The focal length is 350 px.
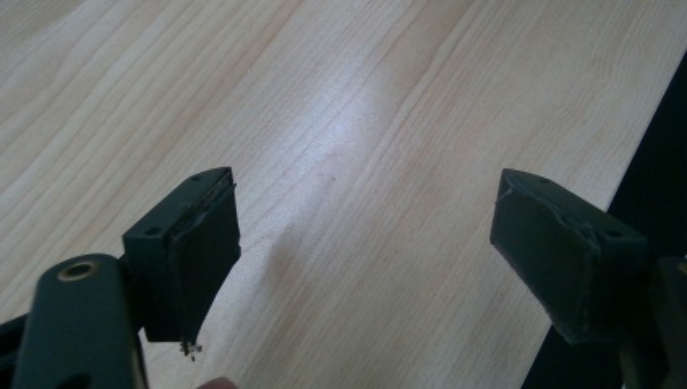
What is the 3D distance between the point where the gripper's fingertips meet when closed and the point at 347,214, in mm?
33

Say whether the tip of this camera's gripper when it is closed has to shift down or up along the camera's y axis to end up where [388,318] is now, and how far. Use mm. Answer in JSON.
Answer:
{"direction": "down", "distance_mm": 50}

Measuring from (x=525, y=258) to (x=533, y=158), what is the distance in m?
0.070

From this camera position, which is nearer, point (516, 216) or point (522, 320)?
point (516, 216)

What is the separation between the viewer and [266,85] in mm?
153

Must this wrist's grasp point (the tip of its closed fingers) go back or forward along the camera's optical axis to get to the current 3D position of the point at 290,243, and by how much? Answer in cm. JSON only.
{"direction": "forward", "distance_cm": 2.8}

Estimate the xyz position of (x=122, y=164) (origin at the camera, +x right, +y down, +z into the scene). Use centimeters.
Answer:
(-9.1, -1.2, 14.4)

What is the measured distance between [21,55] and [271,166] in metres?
0.126

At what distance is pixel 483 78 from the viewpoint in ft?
0.504

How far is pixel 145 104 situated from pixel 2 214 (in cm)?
6.9

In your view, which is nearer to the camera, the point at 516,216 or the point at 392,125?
the point at 516,216

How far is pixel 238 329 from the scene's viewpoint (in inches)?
5.01

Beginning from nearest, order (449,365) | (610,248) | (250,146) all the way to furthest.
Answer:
(610,248) < (449,365) < (250,146)

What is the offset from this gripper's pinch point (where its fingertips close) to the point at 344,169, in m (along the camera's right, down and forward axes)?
(-0.004, -0.006, 0.035)

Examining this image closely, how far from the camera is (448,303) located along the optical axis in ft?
0.426

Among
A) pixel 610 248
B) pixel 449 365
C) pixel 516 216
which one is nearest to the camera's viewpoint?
pixel 610 248

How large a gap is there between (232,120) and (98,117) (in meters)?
0.058

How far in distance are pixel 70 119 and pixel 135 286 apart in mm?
120

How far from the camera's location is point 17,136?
0.147 metres

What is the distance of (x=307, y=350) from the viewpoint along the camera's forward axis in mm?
126

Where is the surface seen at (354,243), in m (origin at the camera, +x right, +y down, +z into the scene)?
(0.004, 0.019, 0.135)

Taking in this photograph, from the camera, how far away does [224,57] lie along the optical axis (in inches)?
6.15

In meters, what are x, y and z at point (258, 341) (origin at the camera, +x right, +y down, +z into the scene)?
(-0.031, 0.053, 0.126)

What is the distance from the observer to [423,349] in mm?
126

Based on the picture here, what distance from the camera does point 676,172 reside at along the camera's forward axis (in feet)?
0.468

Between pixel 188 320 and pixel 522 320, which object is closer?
pixel 188 320
